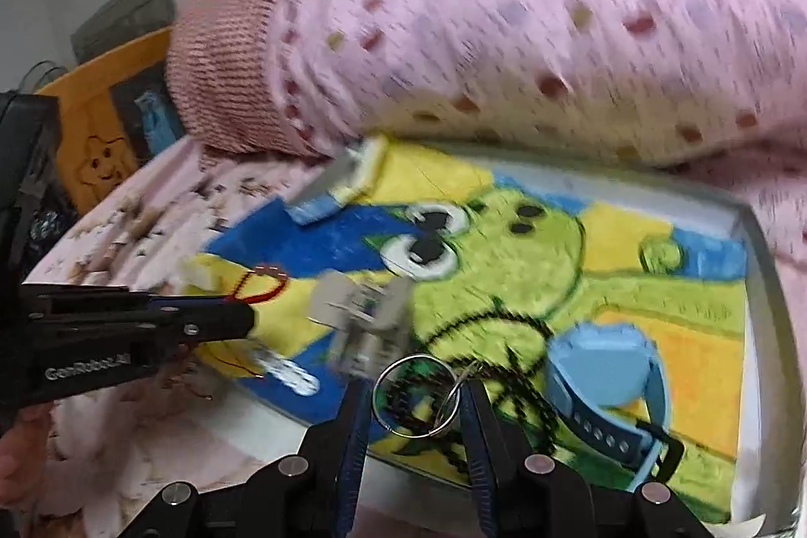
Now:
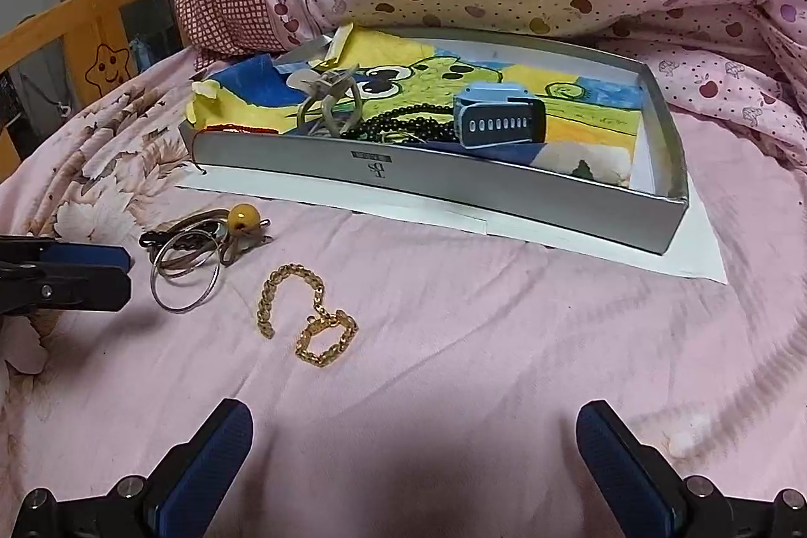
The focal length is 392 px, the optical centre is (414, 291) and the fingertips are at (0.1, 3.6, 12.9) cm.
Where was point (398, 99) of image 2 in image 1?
[458, 285]
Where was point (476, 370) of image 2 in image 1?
out of view
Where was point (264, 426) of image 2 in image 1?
out of view
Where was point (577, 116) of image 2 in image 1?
[680, 310]
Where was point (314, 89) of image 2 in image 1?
[347, 321]
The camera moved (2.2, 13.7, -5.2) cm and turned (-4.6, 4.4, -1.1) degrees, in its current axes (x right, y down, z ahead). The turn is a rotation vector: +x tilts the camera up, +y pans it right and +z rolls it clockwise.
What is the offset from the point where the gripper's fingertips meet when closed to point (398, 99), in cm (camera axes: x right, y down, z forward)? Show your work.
Same point in image 1: (458, 285)
Lens distortion: too large to triangulate
Depth ~ 30.3 cm
Right of the camera ~ -1.4 cm
Down from the camera ~ -16.2 cm
Offset = (right, down, depth) - fingertips = (-1.4, -16.2, 30.3) - (0.1, 3.6, 12.9) = (-1.5, -19.8, 17.4) cm
Between the fingers? no
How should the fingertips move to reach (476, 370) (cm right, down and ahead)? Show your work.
Same point in image 1: out of view, so can't triangulate
Depth ~ 14.1 cm
Right of the camera = (x - centre x) * depth / focal length = (476 - 414) * 14.1 / 392 = 2.2 cm
Down from the camera = (y - centre y) * depth / focal length = (370 - 291) * 14.1 / 392 = 2.8 cm
Offset = (right, down, depth) - fingertips = (2.2, 2.8, 14.1) - (0.1, 3.6, 12.9) = (2.1, -0.8, 1.2) cm
Between the fingers? maybe
